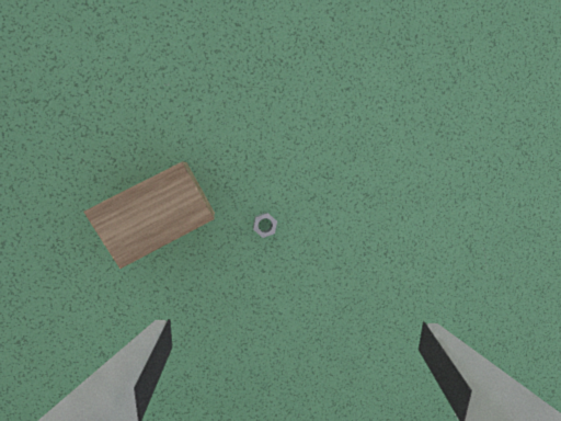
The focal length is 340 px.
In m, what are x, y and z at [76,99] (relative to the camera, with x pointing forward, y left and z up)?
(0.180, 0.108, 0.059)

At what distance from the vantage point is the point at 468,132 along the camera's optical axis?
0.224 meters

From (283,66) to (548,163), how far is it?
19.8 cm

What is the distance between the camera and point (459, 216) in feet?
0.757

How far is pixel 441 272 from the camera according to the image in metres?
0.233

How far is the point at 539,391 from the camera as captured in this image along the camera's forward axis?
0.262 meters

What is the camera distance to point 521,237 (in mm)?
242

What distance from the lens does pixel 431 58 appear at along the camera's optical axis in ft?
0.700

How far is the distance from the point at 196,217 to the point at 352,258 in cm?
10.5

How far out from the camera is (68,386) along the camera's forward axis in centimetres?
19.7

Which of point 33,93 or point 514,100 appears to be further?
point 514,100

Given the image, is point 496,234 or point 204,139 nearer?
point 204,139

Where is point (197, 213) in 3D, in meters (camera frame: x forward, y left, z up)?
(0.171, 0.042, -0.001)

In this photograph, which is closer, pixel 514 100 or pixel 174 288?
pixel 174 288

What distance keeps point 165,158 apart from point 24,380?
14.9 centimetres

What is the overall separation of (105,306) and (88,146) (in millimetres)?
90

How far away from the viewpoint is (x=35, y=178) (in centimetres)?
18.1
